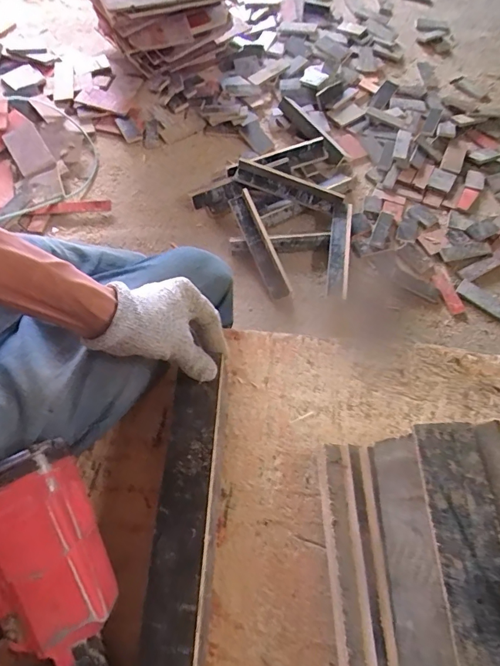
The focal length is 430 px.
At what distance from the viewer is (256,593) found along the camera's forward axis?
40.4cm

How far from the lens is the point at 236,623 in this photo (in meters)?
0.392

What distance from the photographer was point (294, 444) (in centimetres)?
47.7

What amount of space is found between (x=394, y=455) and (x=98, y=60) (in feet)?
7.511

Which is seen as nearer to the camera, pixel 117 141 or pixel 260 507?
pixel 260 507

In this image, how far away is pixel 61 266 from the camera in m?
0.364

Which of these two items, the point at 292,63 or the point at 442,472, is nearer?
the point at 442,472

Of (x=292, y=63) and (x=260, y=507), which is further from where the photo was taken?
(x=292, y=63)

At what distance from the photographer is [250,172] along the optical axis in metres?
1.536

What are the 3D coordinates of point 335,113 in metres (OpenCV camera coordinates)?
(0.355, -0.914, 1.774)

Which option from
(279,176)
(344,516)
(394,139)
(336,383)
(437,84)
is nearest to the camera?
(344,516)

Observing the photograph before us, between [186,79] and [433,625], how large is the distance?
6.829 ft

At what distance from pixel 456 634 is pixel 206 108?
1.918 m

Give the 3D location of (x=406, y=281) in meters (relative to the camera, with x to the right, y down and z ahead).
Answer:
(0.492, -0.162, 1.343)

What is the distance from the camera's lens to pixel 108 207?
1.578m

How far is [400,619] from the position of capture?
34.1 centimetres

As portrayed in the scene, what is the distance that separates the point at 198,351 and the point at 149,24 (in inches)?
67.34

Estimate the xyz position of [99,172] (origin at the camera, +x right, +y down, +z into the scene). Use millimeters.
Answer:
(-600, -640, 1700)

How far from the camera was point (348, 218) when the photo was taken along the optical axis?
1.458 m

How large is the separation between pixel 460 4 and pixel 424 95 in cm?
60.5

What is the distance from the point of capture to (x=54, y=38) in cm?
209.4

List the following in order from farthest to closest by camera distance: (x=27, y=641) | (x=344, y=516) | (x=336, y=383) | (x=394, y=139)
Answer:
1. (x=394, y=139)
2. (x=336, y=383)
3. (x=344, y=516)
4. (x=27, y=641)

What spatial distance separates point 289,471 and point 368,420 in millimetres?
109
